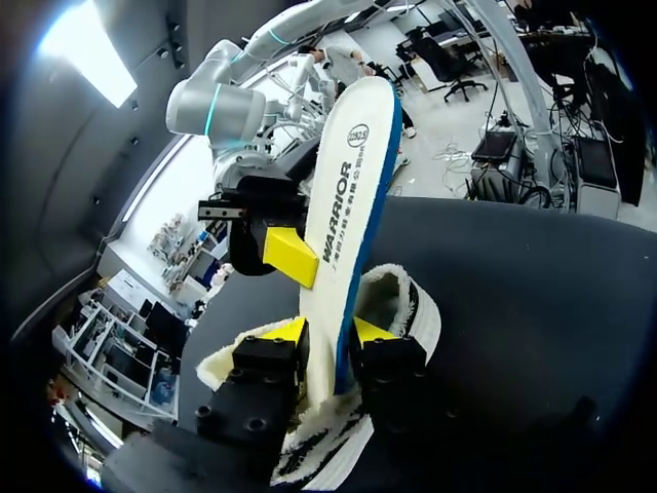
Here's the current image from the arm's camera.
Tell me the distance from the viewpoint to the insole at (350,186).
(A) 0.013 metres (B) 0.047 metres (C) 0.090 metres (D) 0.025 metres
C

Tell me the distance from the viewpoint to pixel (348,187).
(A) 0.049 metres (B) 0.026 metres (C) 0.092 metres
C

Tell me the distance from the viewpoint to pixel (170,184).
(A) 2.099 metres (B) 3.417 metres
B

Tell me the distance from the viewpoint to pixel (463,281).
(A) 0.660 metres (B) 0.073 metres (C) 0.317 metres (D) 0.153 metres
D

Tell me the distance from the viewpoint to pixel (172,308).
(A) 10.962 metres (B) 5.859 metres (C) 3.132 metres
C

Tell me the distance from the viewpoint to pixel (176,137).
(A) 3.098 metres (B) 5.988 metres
A

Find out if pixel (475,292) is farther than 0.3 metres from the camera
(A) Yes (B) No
B

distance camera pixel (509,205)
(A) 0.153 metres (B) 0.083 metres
A

